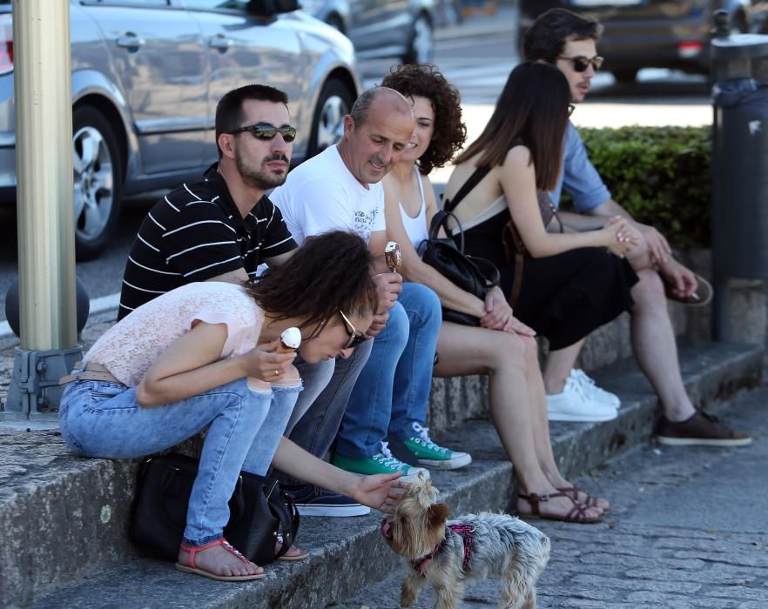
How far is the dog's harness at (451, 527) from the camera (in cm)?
739.9
